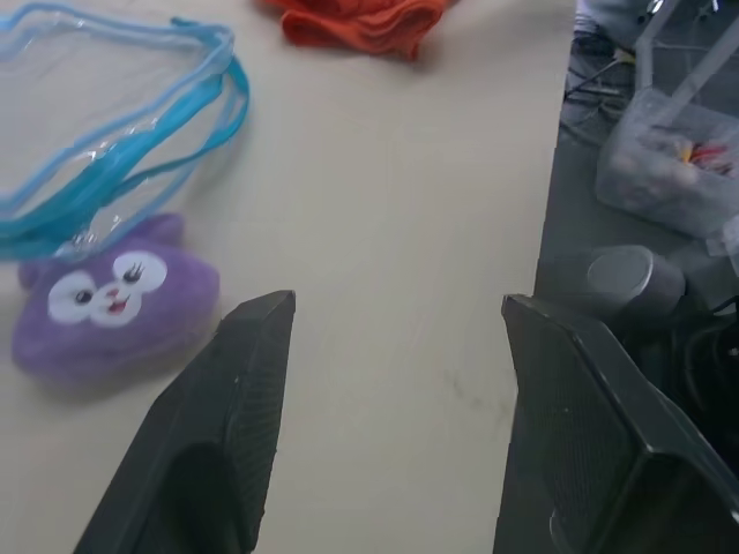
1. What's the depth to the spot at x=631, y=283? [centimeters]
45.6 centimeters
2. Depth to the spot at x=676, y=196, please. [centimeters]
109.1 centimeters
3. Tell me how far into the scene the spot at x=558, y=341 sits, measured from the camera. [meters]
0.076 meters
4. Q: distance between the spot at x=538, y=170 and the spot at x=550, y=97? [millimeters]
93 millimeters
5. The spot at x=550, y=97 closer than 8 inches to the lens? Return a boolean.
false
